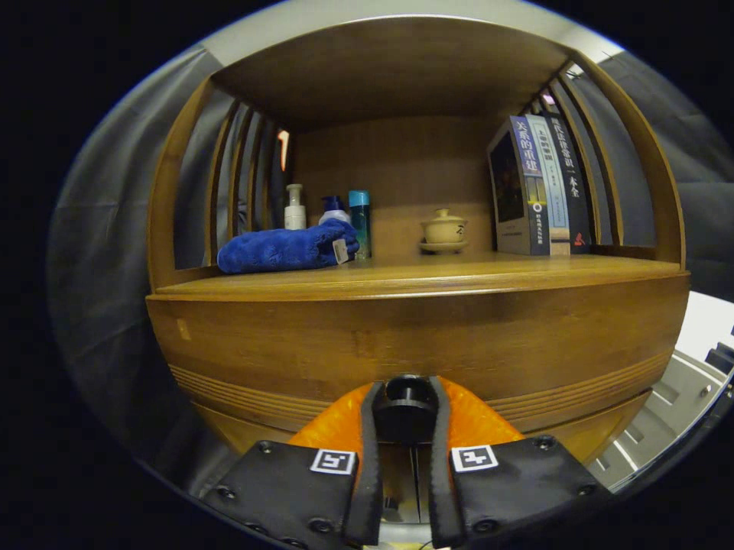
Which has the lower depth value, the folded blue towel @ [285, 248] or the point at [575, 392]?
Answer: the point at [575, 392]
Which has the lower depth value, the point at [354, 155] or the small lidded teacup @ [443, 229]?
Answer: the small lidded teacup @ [443, 229]
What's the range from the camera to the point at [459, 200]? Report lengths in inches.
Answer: 20.0 inches
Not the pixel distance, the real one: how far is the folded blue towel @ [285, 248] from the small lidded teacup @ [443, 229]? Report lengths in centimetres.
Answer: 27.0 centimetres
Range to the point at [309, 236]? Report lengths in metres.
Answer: 0.313 metres
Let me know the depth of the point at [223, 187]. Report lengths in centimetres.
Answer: 35.0 centimetres
